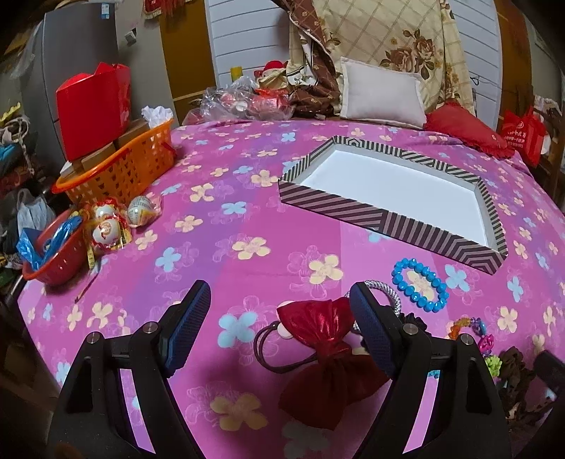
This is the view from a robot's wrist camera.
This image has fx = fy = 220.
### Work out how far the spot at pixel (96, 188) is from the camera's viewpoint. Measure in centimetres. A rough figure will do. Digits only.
28

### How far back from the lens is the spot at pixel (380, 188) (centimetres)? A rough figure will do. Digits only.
32

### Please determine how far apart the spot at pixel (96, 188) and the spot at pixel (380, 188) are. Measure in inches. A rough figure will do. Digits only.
19

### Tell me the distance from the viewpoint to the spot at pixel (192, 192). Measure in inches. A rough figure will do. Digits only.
14

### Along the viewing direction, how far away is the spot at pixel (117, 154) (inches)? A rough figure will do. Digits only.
12

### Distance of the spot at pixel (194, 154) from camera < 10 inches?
no

